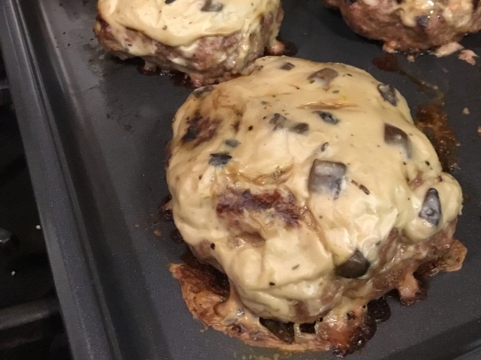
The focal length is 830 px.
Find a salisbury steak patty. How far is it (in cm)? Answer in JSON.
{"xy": [306, 204], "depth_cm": 28.8}
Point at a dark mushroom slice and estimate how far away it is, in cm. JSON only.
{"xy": [326, 177], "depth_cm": 28.9}
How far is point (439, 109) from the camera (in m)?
0.368
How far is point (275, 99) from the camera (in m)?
0.317
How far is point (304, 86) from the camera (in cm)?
32.4
